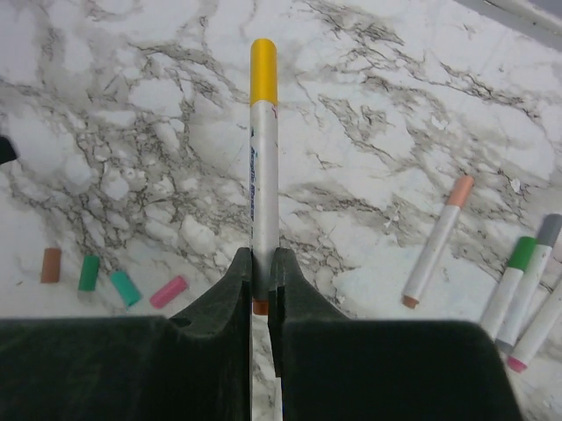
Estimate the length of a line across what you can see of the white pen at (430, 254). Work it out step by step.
True size: about 12.1 cm
Endpoints: (406, 305), (469, 176)
Apparent size = sqrt((469 - 406)^2 + (305 - 176)^2) = 144 px
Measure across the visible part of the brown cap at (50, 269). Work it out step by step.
True size: about 2.9 cm
Endpoints: (49, 282), (52, 248)
Apparent size = sqrt((52 - 49)^2 + (282 - 248)^2) = 34 px
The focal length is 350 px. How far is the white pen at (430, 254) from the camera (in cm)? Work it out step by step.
Distance from the camera = focal length * true size / apparent size = 350 * 12.1 / 144 = 29.4 cm
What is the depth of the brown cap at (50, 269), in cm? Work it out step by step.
Distance from the camera = focal length * true size / apparent size = 350 * 2.9 / 34 = 29.9 cm
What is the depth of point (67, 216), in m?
0.31
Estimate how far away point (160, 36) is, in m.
0.35
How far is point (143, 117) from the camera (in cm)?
33.2
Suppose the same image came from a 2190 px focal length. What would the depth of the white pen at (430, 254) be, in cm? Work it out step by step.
Distance from the camera = focal length * true size / apparent size = 2190 * 12.1 / 144 = 184.0 cm
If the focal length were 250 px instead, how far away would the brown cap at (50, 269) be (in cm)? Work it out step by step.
Distance from the camera = focal length * true size / apparent size = 250 * 2.9 / 34 = 21.3 cm
